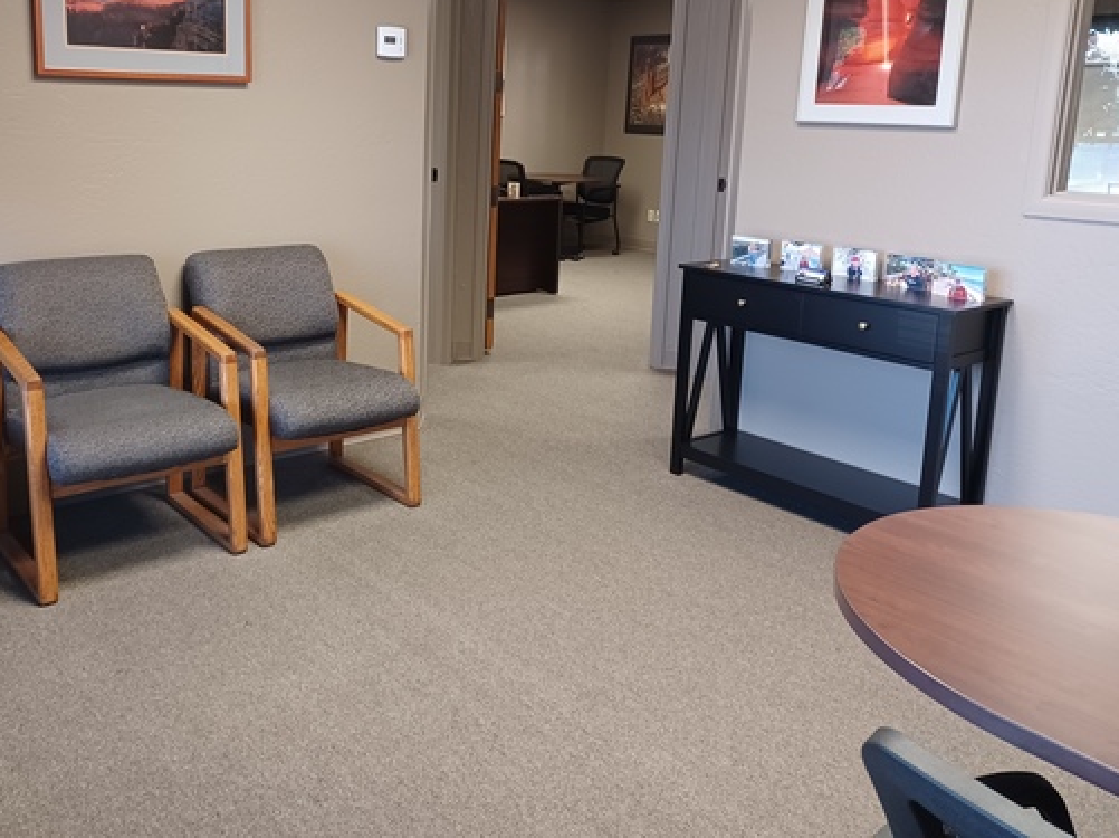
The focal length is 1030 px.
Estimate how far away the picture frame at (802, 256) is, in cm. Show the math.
Edges: (780, 256), (823, 256)
Real size: about 15.0 cm
Size in pixels = 823 - 780 = 43 px
Depth = focal length * real size / size in pixels = 1030 * 15.0 / 43 = 359.3 cm
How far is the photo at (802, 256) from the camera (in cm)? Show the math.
Edges: (780, 256), (823, 256)
Real size: about 15.0 cm
Size in pixels = 823 - 780 = 43 px
Depth = focal length * real size / size in pixels = 1030 * 15.0 / 43 = 359.3 cm
